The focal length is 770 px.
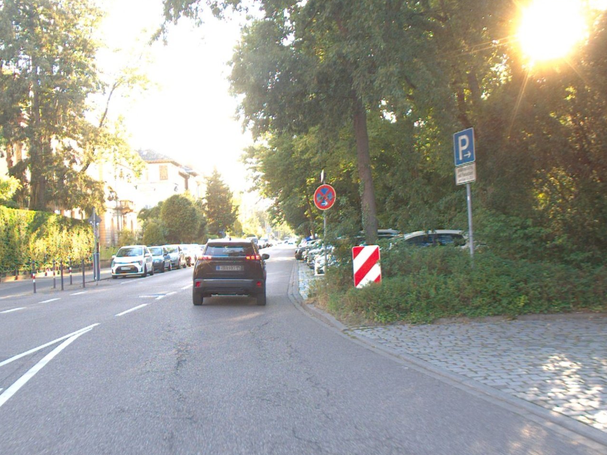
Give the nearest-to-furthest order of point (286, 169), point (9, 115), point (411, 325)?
1. point (411, 325)
2. point (9, 115)
3. point (286, 169)

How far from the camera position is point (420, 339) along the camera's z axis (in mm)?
11948

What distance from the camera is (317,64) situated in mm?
17567

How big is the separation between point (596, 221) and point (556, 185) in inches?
59.6

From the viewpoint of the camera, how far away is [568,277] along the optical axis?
14.3 metres

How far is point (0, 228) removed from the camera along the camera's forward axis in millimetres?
34036

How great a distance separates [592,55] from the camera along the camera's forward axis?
46.8ft

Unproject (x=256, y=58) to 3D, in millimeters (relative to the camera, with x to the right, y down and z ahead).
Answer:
(-1030, -3499, 16789)

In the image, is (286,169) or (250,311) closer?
(250,311)

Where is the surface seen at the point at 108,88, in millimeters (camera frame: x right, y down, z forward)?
(-11663, -7965, 45783)

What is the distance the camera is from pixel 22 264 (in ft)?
120

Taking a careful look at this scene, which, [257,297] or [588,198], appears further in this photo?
[257,297]

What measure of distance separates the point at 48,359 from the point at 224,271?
25.5 feet

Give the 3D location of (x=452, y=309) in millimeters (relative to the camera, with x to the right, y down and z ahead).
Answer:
(2652, 1398, 13915)

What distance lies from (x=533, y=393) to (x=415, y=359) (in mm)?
2440

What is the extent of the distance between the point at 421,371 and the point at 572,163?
28.5 ft

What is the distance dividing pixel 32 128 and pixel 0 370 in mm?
37948

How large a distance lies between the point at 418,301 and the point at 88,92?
34.1 m

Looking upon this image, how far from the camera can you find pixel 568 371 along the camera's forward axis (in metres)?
8.80

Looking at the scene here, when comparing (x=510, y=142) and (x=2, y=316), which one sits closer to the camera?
(x=510, y=142)

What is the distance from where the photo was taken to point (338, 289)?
16.1 meters

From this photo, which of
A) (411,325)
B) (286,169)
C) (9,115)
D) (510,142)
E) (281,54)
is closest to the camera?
(411,325)

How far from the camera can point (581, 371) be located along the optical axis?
8.90 m
